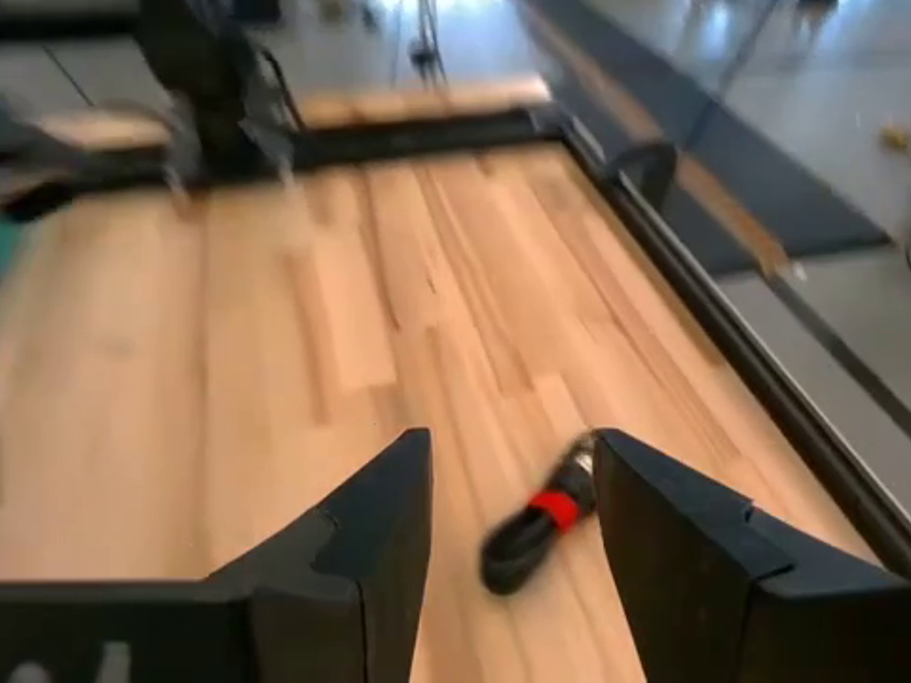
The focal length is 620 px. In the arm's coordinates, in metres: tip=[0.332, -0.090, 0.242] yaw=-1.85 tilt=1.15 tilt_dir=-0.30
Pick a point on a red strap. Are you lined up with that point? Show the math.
Red strap: at (553, 501)
Spot straight below the gripper: below the picture
Offset right in the picture ≈ 0.052 m
Offset up in the picture ≈ 0.128 m
Picture right, in the arm's axes = (cos(yaw), sin(yaw)) = (cos(-1.85), sin(-1.85)) = (-0.276, -0.961)
Picture up, in the arm's axes = (-sin(yaw), cos(yaw)) = (0.961, -0.276)
Move = offset right × picture right + offset up × picture up = 0.052 × (-0.276, -0.961) + 0.128 × (0.961, -0.276) = (0.109, -0.085) m
New position = tip + move = (0.332, -0.090) + (0.109, -0.085) = (0.441, -0.175) m
Length of the move = √(0.109² + (-0.085)²) = 0.138 m
Lined up (within 0.02 m)? 0.138 ≥ 0.02, so no
